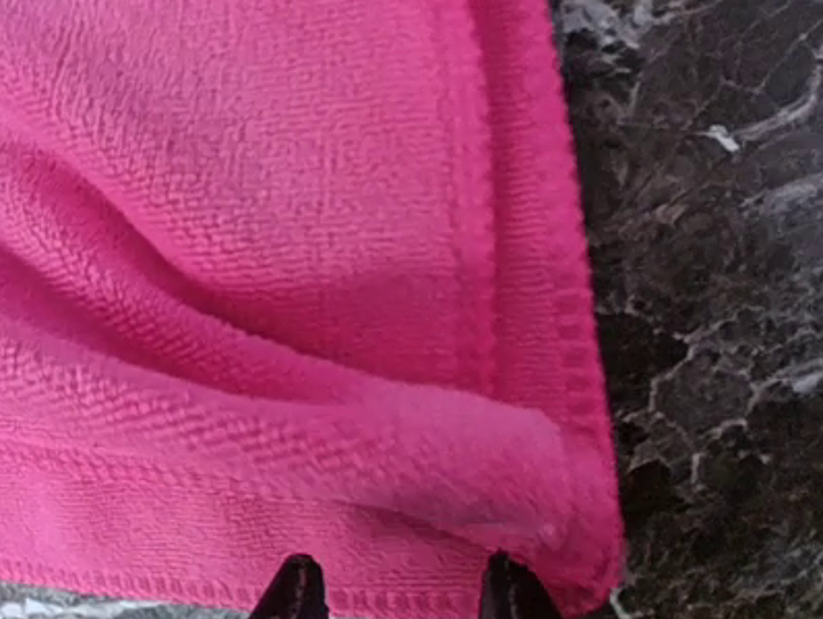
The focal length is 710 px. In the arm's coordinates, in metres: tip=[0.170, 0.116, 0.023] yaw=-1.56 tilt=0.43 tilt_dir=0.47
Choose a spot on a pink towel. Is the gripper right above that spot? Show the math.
Pink towel: at (174, 274)
Where the gripper would land: (416, 551)
Gap right in the picture ~ -0.036 m
Gap up in the picture ~ 0.043 m
Picture right, in the arm's axes = (cos(yaw), sin(yaw)) = (cos(-1.56), sin(-1.56)) = (0.011, -1.000)
Picture up, in the arm's axes = (-sin(yaw), cos(yaw)) = (1.000, 0.011)
Move = gap right * picture right + gap up * picture up = -0.036 * (0.011, -1.000) + 0.043 * (1.000, 0.011) = (0.043, 0.036) m
Goal = tip + move = (0.170, 0.116) + (0.043, 0.036) = (0.213, 0.152) m
Distance to move = sqrt(0.043**2 + 0.036**2) = 0.056 m
Lined up (within 0.02 m)? 0.056 >= 0.02, so no
